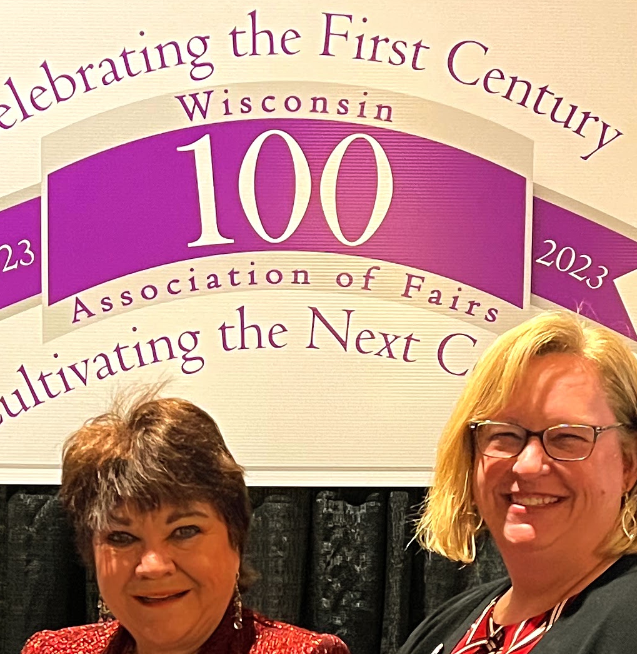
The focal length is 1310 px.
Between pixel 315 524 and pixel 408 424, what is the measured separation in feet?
0.76

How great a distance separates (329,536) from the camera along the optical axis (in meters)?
2.19

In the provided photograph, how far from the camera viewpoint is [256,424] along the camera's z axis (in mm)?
2168

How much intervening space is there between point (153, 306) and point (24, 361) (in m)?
0.23

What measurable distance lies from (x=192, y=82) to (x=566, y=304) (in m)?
0.72

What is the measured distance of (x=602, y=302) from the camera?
87.4 inches

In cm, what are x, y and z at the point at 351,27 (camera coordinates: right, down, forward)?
(5, -49, 221)

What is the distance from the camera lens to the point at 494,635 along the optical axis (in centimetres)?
156

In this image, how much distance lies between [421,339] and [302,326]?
20 cm

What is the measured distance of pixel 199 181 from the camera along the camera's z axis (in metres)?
2.19

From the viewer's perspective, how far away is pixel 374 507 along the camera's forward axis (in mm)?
2192

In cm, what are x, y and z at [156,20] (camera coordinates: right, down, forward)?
(-27, -50, 220)

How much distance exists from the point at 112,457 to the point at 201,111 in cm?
86

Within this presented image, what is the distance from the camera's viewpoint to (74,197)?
218 centimetres

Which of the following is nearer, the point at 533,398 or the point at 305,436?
the point at 533,398

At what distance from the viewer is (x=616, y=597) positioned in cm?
139

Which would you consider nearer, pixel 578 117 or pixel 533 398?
pixel 533 398

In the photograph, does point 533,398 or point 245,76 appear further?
point 245,76

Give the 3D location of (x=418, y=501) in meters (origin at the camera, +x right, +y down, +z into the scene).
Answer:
(0.17, 0.30, 2.22)

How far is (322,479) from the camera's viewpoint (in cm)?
216

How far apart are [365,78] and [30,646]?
109 centimetres
